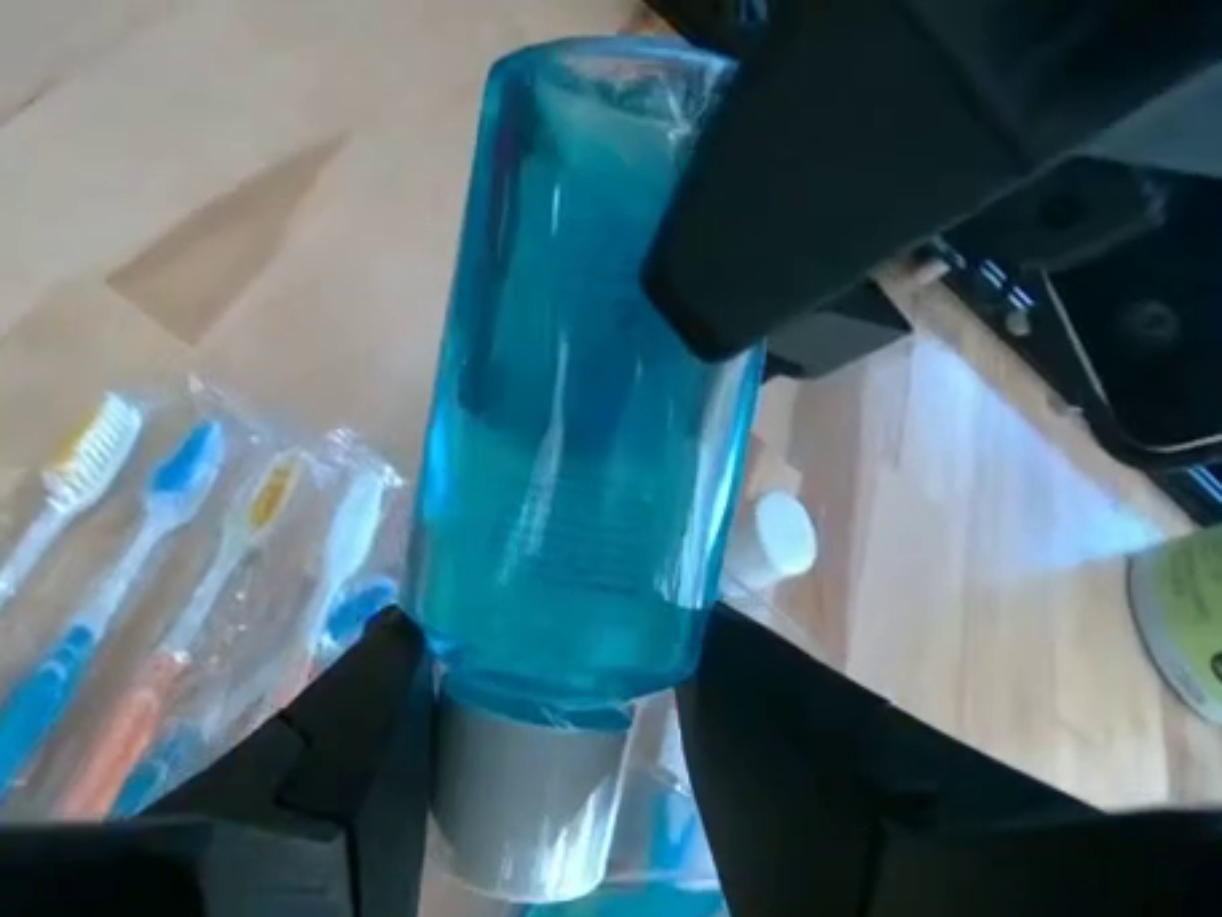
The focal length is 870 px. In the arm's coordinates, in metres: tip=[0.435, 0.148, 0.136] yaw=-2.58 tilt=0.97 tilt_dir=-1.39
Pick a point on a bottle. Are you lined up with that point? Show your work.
Bottle: pixel (588, 424)
Where the gripper would land if it went straight down: (566, 630)
Gap right in the image ≈ -0.018 m (measured in the arm's xy plane; from this camera angle, the point appears right of the landing spot)
Gap up in the image ≈ 0.008 m
Image right, in the arm's axes = (cos(yaw), sin(yaw)) = (cos(-2.58), sin(-2.58)) = (-0.846, -0.533)
Image up, in the arm's axes = (-sin(yaw), cos(yaw)) = (0.533, -0.846)
Move = gap right · image right + gap up · image up = -0.018 · (-0.846, -0.533) + 0.008 · (0.533, -0.846) = (0.019, 0.003) m
Goal = tip + move = (0.435, 0.148) + (0.019, 0.003) = (0.454, 0.151) m
Distance to move = √(0.019² + 0.003²) = 0.019 m
Lined up (within 0.02 m)? 0.019 < 0.02, so yes
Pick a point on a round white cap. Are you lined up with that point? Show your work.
Round white cap: pixel (523, 776)
Where the gripper would land if it went straight down: (566, 630)
Gap right in the image ≈ -0.011 m
Gap up in the image ≈ -0.020 m
Image right, in the arm's axes = (cos(yaw), sin(yaw)) = (cos(-2.58), sin(-2.58)) = (-0.846, -0.533)
Image up, in the arm's axes = (-sin(yaw), cos(yaw)) = (0.533, -0.846)
Move = gap right · image right + gap up · image up = -0.011 · (-0.846, -0.533) + (-0.020) · (0.533, -0.846) = (-0.001, 0.023) m
Goal = tip + move = (0.435, 0.148) + (-0.001, 0.023) = (0.434, 0.171) m
Distance to move = √((-0.001)² + 0.023²) = 0.023 m
Lined up (within 0.02 m)? 0.023 ≥ 0.02, so no
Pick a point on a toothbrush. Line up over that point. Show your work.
Toothbrush: pixel (81, 470)
Where the gripper would land if it went straight down: (566, 630)
Gap right in the image ≈ -0.059 m
Gap up in the image ≈ 0.073 m
Image right, in the arm's axes = (cos(yaw), sin(yaw)) = (cos(-2.58), sin(-2.58)) = (-0.846, -0.533)
Image up, in the arm's axes = (-sin(yaw), cos(yaw)) = (0.533, -0.846)
Move = gap right · image right + gap up · image up = -0.059 · (-0.846, -0.533) + 0.073 · (0.533, -0.846) = (0.089, -0.030) m
Goal = tip + move = (0.435, 0.148) + (0.089, -0.030) = (0.524, 0.118) m
Distance to move = √(0.089² + (-0.030)²) = 0.094 m
Already lined up (within 0.02 m)? 0.094 ≥ 0.02, so no
